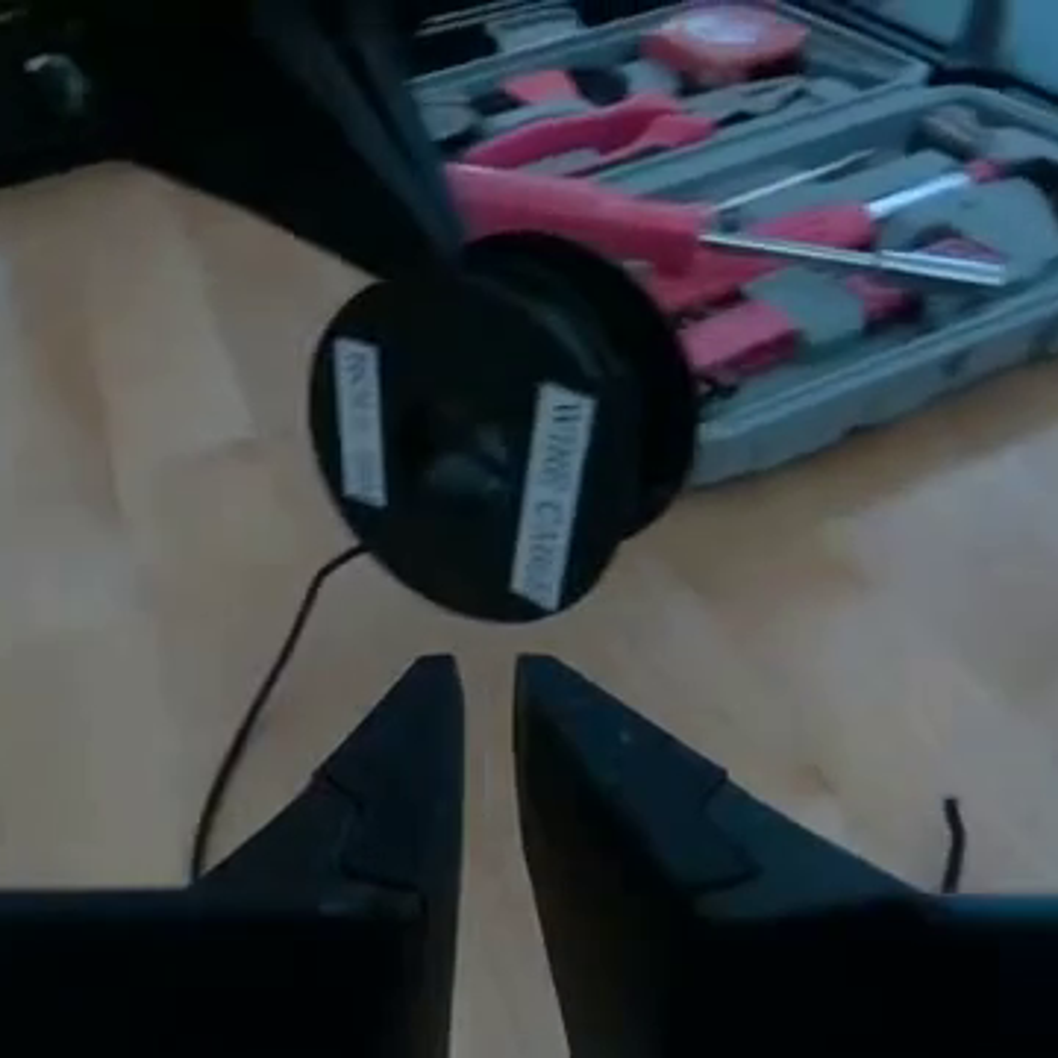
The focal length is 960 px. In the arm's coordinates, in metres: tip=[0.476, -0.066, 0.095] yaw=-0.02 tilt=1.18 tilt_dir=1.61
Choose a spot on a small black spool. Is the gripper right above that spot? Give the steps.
Small black spool: at (501, 386)
Spot straight below the gripper: (517, 1012)
Gap right in the picture: about 0.007 m
Gap up in the picture: about 0.063 m
Picture right, in the arm's axes = (cos(yaw), sin(yaw)) = (cos(-0.02), sin(-0.02)) = (1.000, -0.020)
Picture up, in the arm's axes = (-sin(yaw), cos(yaw)) = (0.020, 1.000)
Move = gap right * picture right + gap up * picture up = 0.007 * (1.000, -0.020) + 0.063 * (0.020, 1.000) = (0.008, 0.063) m
Goal = tip + move = (0.476, -0.066) + (0.008, 0.063) = (0.484, -0.003) m
Length of the move = sqrt(0.008^2 + 0.063^2) = 0.064 m
Lined up (within 0.02 m)? 0.064 >= 0.02, so no
